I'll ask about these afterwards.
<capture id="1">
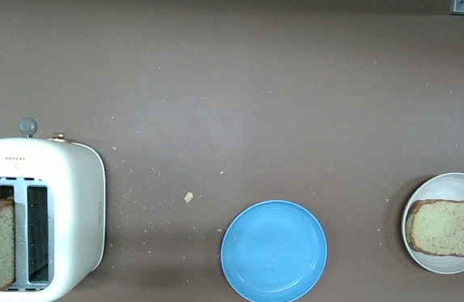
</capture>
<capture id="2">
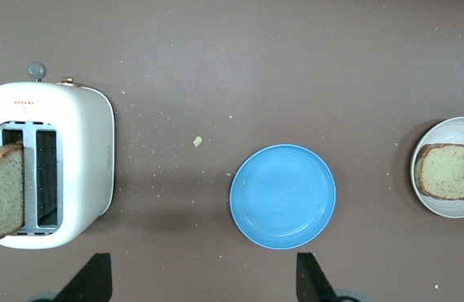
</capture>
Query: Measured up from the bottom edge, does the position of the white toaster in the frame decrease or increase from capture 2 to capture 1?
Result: Decrease.
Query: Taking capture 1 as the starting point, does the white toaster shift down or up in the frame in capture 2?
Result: Up.
